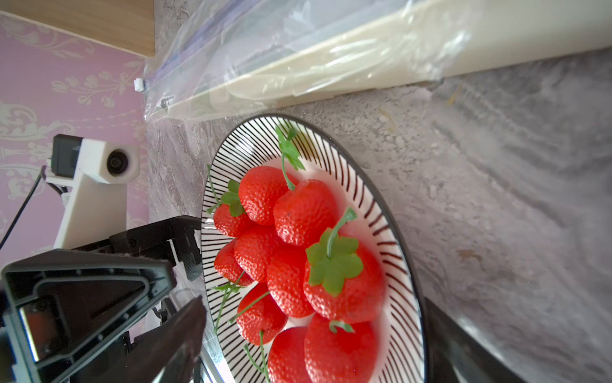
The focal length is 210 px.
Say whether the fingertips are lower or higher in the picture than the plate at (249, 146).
The fingertips are lower in the picture.
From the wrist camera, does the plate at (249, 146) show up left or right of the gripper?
Hmm, left.
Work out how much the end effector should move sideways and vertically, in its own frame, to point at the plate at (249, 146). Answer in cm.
It's 4.2 centimetres left and 4.3 centimetres up in the gripper's frame.
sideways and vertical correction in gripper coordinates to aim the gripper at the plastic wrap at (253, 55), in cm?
It's 2.6 centimetres left and 9.5 centimetres up.
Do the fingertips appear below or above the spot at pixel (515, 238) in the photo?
In the photo, the fingertips are below the spot at pixel (515, 238).
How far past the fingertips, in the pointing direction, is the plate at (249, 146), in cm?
8.7 centimetres in the pointing direction.
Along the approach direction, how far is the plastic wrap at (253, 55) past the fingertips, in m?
0.053 metres in the pointing direction.
